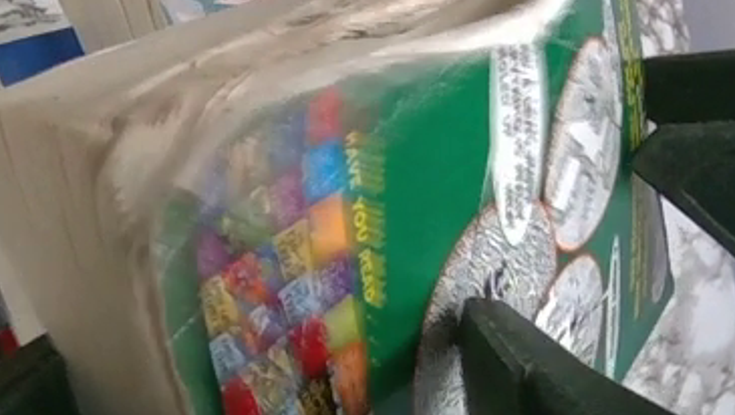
depth of the surface at (69, 29)
Report lengths in millimeters. Number only. 167
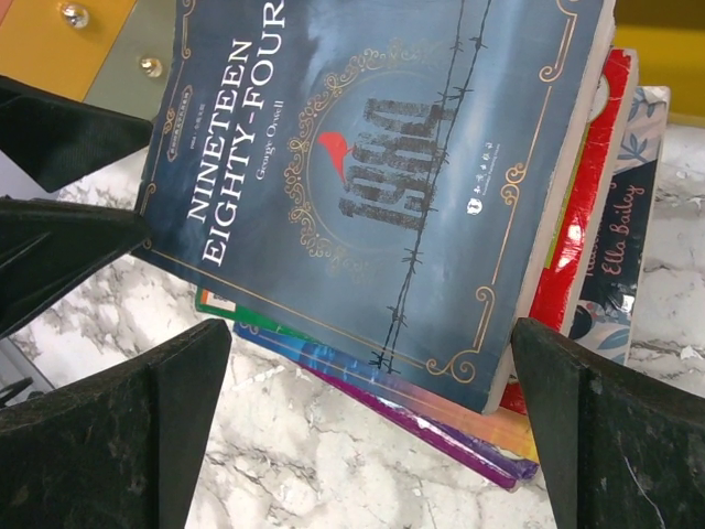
depth of the surface at (590, 89)
Report lengths in millimeters. Number only. 132
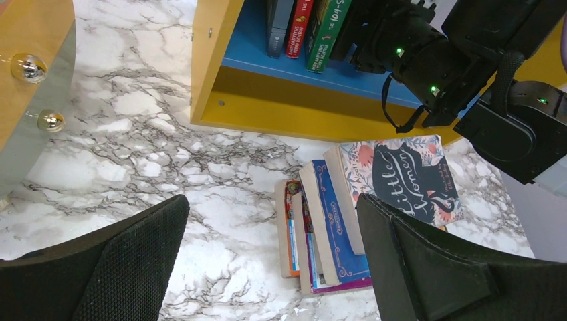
depth of the surface at (410, 77)
Report lengths in millimeters. Number only. 284
